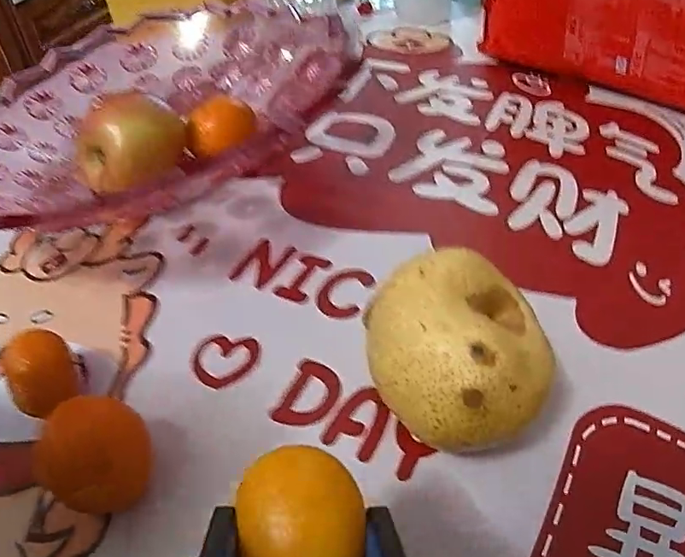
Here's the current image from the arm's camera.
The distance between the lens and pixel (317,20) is 33.0 centimeters.
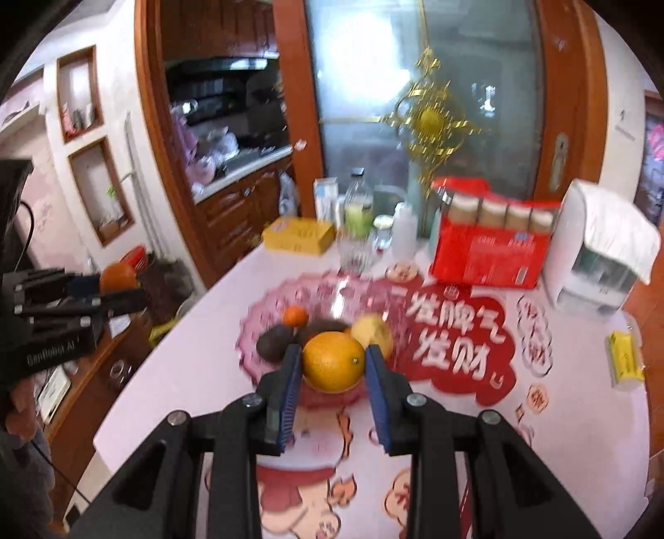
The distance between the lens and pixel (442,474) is 4.8 centimeters.
